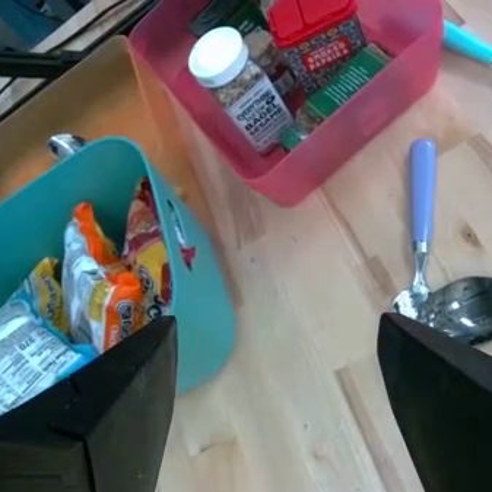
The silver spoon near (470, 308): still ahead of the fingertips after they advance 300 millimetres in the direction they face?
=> No
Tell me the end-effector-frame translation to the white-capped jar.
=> You'd move 22 millimetres left, 61 millimetres up and 269 millimetres forward.
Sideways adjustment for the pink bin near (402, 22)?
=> 117 millimetres right, roughly.
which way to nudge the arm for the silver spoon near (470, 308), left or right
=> My answer: right.
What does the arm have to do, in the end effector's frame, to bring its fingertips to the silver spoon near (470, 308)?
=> The TCP reaches the silver spoon near (470, 308) after a tool-frame translation of 133 millimetres right, 77 millimetres down and 174 millimetres forward.
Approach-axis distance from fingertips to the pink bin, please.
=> It's 329 millimetres.
